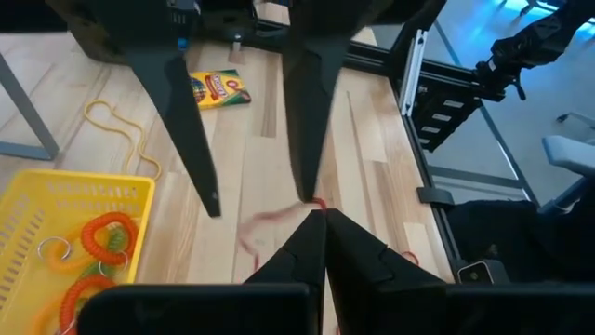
- farther object (the spot at pixel [307, 31] | the spot at pixel [140, 264]): the spot at pixel [140, 264]
- the spot at pixel [570, 128] distance from viewpoint: 2511 millimeters
- nearest to cam (the yellow bin at [56, 214]|the spot at pixel [495, 129]): the yellow bin at [56, 214]
- sensor-to-spot at pixel [513, 101] distance: 2554 millimeters
- measured distance the yellow bin at [56, 214] to the spot at pixel [513, 101]: 3135 millimeters
- the spot at pixel [117, 177] depth (from camera): 281 millimeters
